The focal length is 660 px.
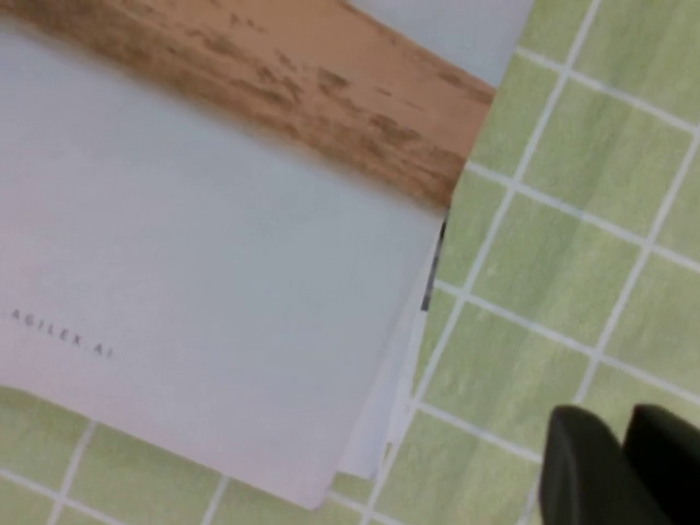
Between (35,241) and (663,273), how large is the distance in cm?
20.6

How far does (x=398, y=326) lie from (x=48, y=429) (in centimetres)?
12.1

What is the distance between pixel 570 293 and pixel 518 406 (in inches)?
1.62

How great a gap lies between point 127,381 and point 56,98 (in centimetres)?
9.5

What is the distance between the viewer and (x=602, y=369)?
0.725ft

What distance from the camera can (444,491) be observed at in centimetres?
22.3

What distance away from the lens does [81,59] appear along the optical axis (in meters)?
0.216

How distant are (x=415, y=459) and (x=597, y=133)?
0.124 meters

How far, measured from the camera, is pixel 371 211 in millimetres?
217

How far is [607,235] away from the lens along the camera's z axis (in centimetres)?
22.0

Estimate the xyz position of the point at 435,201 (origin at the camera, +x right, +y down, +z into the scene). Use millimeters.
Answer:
(29, -24, 216)

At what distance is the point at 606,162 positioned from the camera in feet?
0.720

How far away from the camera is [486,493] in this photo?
22.3cm

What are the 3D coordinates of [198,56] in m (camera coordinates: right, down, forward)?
(-0.048, -0.071, 0.216)

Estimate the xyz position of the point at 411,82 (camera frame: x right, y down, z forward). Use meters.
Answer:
(0.021, -0.063, 0.216)

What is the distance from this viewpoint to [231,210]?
0.218 meters

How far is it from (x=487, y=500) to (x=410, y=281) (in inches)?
3.06

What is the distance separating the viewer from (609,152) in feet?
0.719
